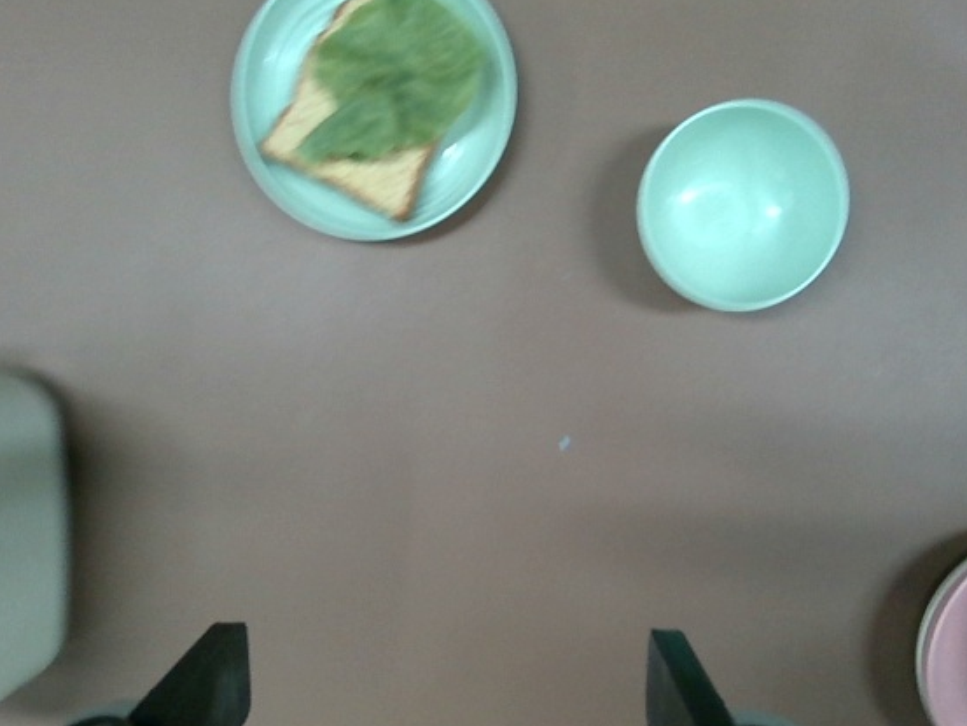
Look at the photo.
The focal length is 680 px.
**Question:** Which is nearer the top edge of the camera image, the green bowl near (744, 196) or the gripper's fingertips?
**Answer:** The green bowl near (744, 196).

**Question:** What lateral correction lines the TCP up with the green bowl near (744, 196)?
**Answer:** Right 19.1 cm.

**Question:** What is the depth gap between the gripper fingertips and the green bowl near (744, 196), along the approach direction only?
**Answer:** 33.9 cm.

